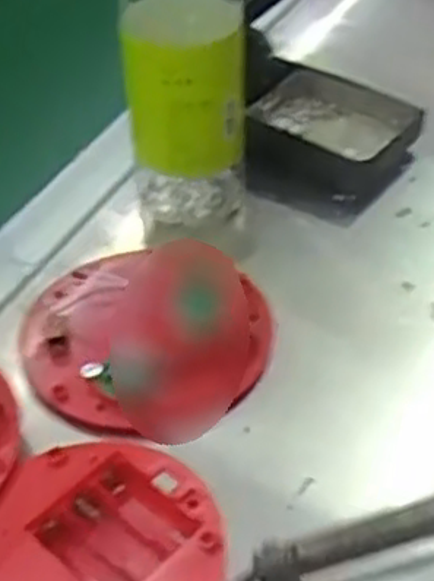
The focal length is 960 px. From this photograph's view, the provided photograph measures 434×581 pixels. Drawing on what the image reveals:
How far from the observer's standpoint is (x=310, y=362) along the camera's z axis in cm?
47.4

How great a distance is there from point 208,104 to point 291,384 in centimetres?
15.1

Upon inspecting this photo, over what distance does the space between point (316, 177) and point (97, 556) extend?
0.28 metres

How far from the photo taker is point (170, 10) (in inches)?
20.27

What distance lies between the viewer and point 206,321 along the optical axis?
463 mm

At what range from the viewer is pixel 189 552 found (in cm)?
34.5

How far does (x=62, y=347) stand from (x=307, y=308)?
126mm

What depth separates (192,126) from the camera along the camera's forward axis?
50.2 centimetres

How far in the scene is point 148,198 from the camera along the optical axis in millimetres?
575

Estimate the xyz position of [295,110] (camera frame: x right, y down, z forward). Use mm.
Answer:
(51, -115, 616)

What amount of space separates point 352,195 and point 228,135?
88 millimetres

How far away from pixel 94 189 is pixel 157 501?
258 mm

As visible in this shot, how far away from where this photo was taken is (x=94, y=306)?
1.554ft

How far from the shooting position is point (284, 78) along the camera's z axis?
659 millimetres

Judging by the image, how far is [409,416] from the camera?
45.5 centimetres

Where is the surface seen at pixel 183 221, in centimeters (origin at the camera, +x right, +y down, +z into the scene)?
(-1.9, -3.9, 54.7)

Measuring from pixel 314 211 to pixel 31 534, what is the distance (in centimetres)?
28.2

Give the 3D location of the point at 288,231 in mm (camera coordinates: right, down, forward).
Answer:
(41, -33, 544)
